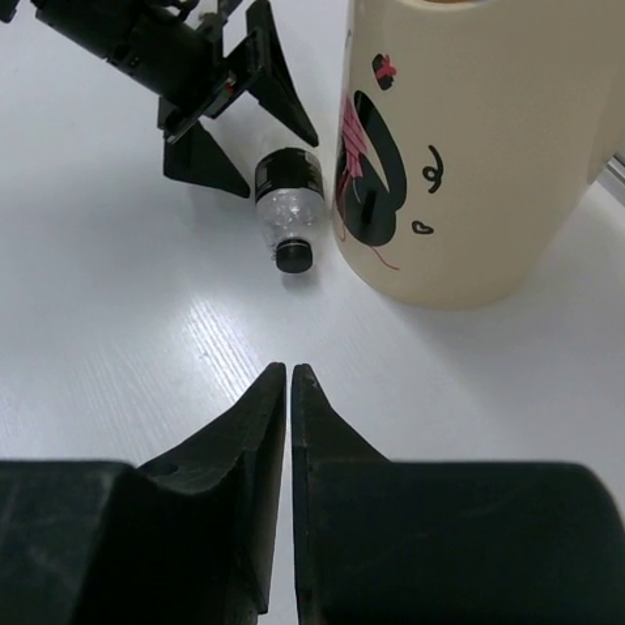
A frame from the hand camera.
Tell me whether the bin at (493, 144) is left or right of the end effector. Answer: Going by the photo, right.
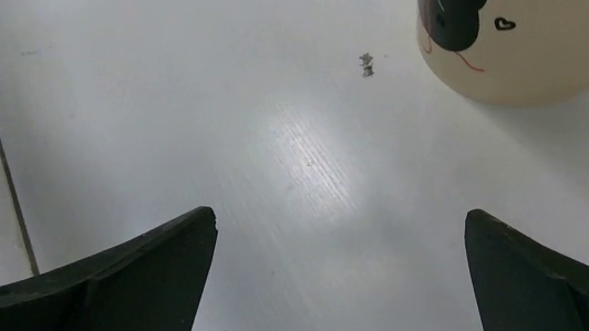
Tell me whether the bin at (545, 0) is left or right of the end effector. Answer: Going by the photo, right.
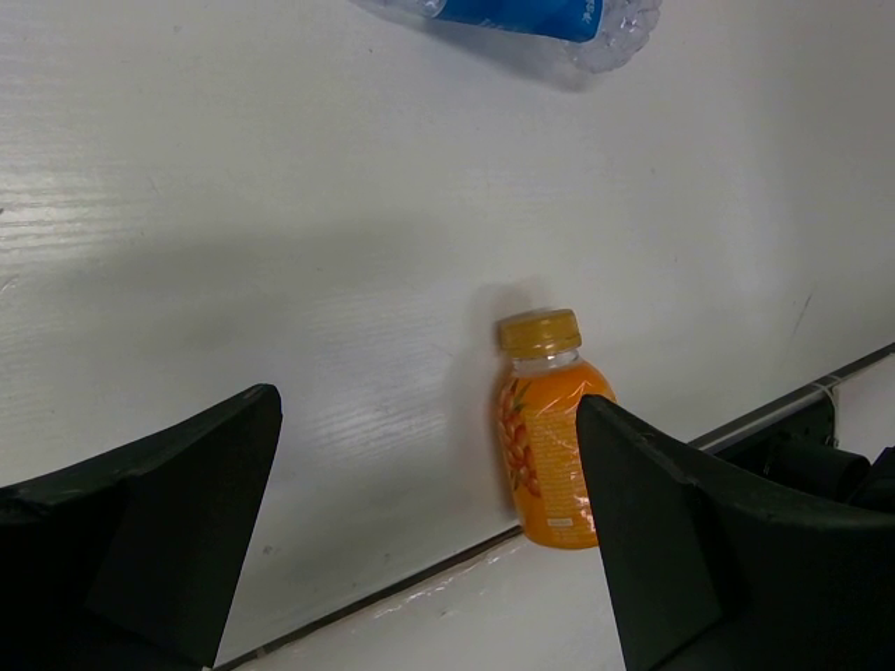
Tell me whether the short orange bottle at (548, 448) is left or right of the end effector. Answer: Going by the photo, right.
